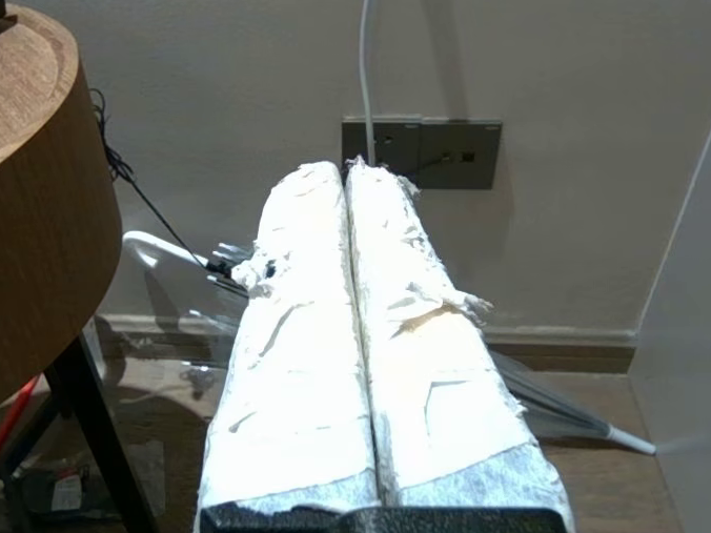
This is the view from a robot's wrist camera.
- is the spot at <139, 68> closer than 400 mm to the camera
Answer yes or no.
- no
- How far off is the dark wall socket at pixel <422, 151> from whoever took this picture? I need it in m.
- 0.77 m, roughly.
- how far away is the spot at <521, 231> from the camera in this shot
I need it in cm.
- The camera is 86 cm from the spot at <521, 231>.
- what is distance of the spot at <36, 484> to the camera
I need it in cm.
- 83 cm, roughly.
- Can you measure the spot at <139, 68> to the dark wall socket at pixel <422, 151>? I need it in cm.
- Roughly 33 cm.
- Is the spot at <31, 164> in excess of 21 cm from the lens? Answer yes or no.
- yes
